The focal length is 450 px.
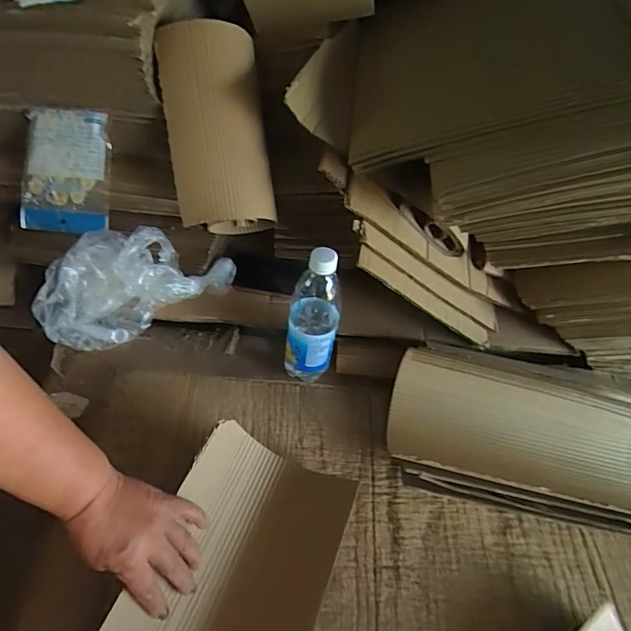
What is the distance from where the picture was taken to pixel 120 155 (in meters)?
0.660

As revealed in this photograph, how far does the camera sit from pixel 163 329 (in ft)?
2.280

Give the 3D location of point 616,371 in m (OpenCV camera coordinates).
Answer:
(0.504, 0.094, 0.751)

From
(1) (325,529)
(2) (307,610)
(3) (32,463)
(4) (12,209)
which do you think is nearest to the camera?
(3) (32,463)

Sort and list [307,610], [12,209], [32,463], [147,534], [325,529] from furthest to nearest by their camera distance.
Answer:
1. [12,209]
2. [325,529]
3. [307,610]
4. [147,534]
5. [32,463]

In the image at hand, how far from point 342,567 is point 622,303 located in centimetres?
53.7

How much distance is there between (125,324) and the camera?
0.660 metres

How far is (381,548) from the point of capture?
1.785ft

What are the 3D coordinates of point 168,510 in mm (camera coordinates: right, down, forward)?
(-148, 196, 452)

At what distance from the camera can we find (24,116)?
66.3 cm

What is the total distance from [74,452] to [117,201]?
0.401 m

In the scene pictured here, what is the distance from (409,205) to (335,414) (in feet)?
1.041

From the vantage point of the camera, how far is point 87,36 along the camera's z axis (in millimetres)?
602

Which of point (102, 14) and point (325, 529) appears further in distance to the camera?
point (102, 14)

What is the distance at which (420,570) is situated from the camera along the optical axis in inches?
21.05

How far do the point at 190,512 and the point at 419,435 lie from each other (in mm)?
326

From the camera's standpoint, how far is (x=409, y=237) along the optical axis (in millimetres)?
643

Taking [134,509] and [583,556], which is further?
[583,556]

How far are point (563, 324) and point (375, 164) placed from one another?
1.229 feet

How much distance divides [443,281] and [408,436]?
0.766 ft

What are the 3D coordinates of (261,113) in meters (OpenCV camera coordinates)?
(-0.080, -0.301, 0.668)

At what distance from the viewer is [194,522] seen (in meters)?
0.477

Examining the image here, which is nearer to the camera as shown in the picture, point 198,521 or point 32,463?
point 32,463
